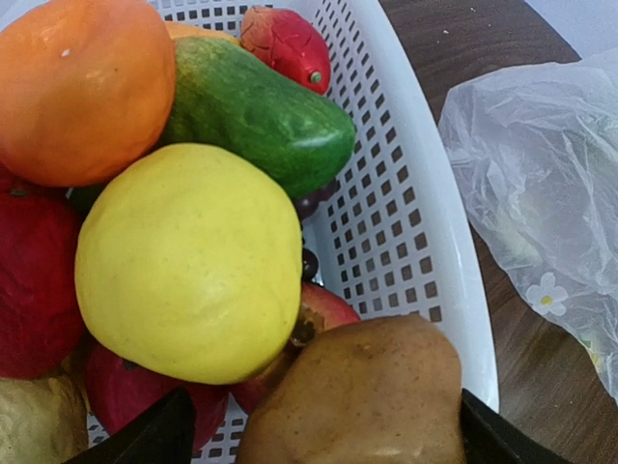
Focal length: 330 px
Looking from the camera, on which side of the yellow-green fruit at pixel (189, 260) would you find the red fruit at pixel (42, 324), right or left?
=> left
Wedging a spacer between the yellow-green fruit at pixel (189, 260) and the red fruit at pixel (42, 324), should it be placed just left or right of the yellow-green fruit at pixel (189, 260) in the image?
=> left
